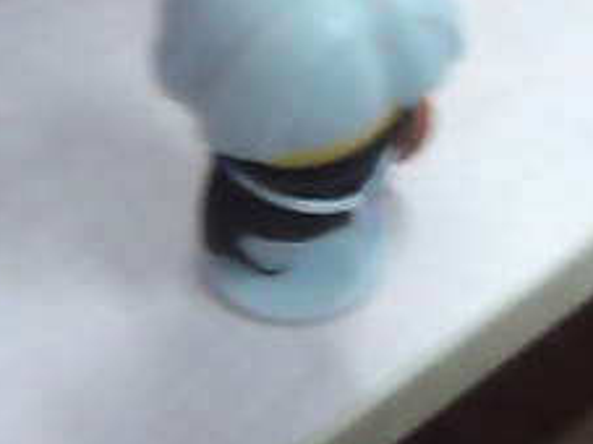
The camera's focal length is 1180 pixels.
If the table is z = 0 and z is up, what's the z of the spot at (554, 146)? roughly 0.0 cm
